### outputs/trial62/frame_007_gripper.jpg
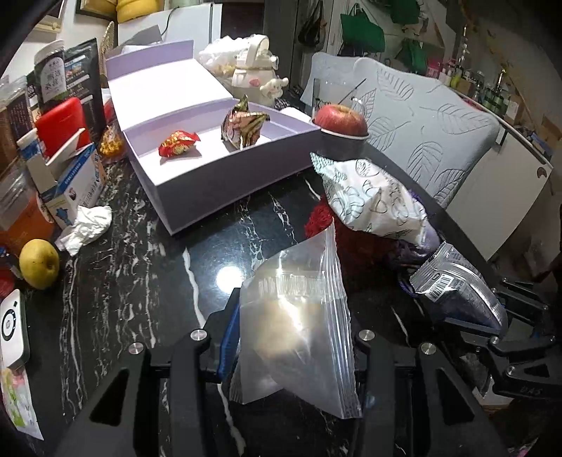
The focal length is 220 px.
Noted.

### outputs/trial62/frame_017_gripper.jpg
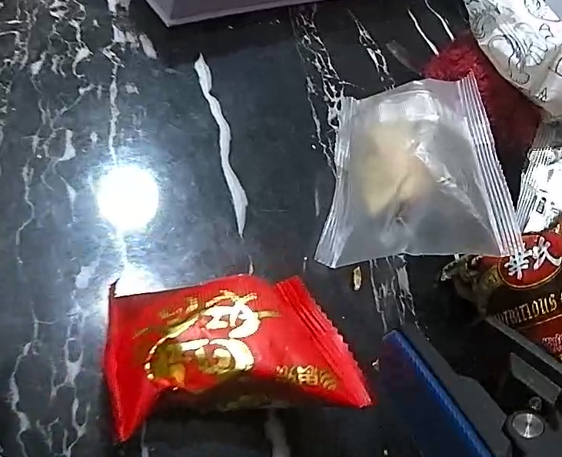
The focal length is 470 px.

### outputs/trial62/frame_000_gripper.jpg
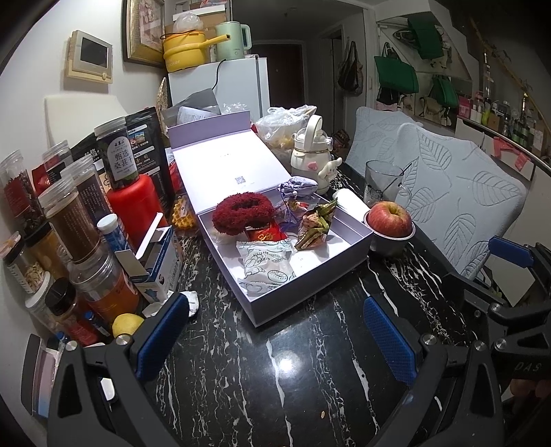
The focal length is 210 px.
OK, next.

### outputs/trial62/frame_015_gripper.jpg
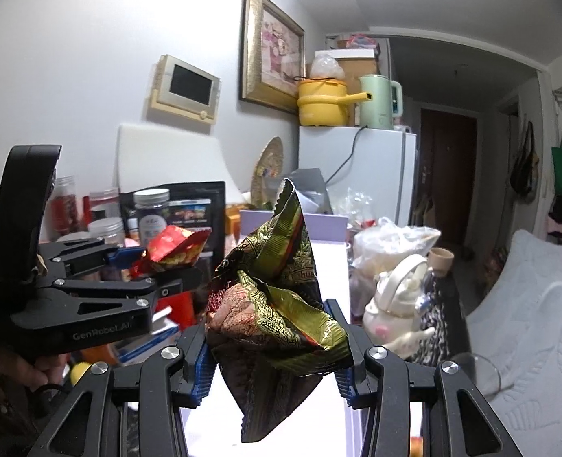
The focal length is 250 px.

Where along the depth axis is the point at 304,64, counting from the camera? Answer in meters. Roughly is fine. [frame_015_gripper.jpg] approx. 1.09 m
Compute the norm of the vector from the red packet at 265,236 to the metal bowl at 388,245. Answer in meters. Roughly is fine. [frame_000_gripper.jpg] approx. 0.21 m
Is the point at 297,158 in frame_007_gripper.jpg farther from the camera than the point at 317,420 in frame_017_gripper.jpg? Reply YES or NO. YES
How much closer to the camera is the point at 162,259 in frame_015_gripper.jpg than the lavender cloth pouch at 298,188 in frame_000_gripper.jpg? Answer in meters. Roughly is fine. 0.22 m
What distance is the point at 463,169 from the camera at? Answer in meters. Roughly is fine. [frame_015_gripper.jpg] approx. 2.84 m
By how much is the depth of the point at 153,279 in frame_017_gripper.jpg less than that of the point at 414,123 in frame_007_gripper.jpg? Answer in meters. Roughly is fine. 0.24 m
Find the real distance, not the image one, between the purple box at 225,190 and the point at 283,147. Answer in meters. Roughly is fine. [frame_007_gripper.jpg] approx. 0.08 m
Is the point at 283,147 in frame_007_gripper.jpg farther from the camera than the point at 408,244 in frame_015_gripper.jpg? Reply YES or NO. NO
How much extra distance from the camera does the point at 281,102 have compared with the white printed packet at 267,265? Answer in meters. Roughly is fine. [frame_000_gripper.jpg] approx. 3.12 m
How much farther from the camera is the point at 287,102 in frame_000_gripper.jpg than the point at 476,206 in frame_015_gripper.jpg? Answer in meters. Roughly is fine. 0.64 m
